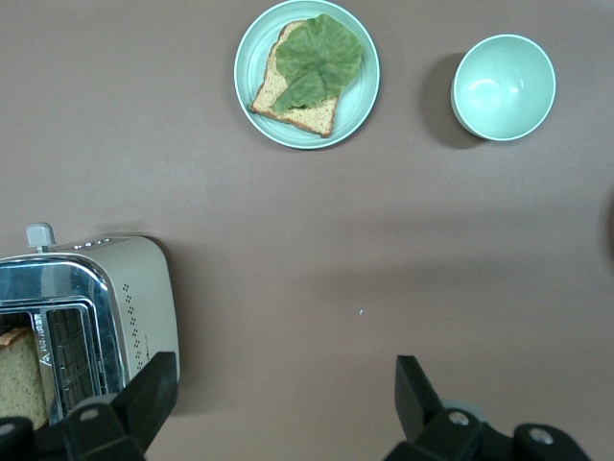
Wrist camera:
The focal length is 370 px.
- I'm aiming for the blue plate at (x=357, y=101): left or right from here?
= right
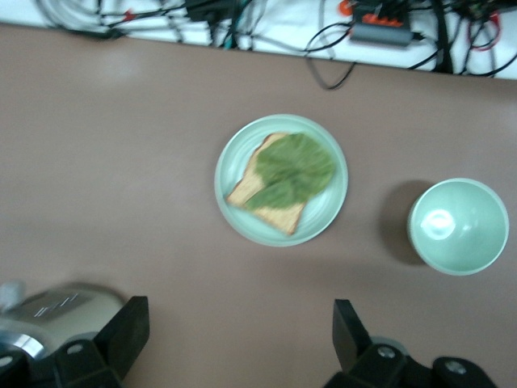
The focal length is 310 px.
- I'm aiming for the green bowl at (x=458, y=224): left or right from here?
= right
